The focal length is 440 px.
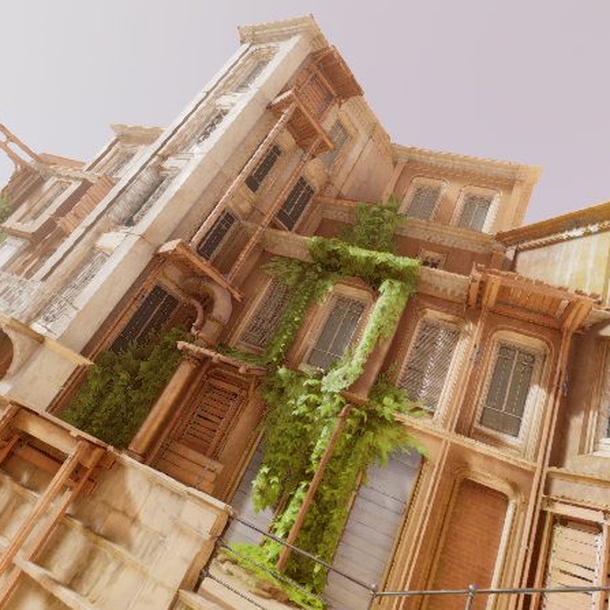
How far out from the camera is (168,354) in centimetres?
1355

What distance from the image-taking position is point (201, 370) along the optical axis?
41.7 ft

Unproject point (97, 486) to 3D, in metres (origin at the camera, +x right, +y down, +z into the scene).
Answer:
(-3.14, 2.75, 6.94)

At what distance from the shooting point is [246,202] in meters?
16.7

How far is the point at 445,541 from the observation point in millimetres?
10216

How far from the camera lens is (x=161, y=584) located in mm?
5786

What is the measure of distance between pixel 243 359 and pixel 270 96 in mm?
10839

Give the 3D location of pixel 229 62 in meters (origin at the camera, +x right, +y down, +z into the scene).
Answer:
(-3.29, -10.80, 19.39)

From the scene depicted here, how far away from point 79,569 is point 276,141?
15688mm

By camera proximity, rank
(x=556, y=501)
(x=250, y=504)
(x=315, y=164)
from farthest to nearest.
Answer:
1. (x=315, y=164)
2. (x=250, y=504)
3. (x=556, y=501)

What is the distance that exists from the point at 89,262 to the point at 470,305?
38.5 feet

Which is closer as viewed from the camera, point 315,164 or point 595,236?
point 595,236

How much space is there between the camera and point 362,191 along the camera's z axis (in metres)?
20.9

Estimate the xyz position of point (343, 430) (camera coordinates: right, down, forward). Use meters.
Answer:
(1.01, 3.23, 11.34)

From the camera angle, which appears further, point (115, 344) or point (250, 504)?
point (115, 344)

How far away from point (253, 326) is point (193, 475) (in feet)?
15.5

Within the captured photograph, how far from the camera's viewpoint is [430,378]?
473 inches

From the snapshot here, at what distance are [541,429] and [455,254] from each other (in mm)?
7902

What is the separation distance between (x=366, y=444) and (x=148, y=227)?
9.22 meters

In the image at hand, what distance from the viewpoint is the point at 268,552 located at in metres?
10.2

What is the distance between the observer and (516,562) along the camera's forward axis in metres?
9.33

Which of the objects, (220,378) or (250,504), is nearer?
(250,504)

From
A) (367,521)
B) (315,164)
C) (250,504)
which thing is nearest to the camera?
(367,521)
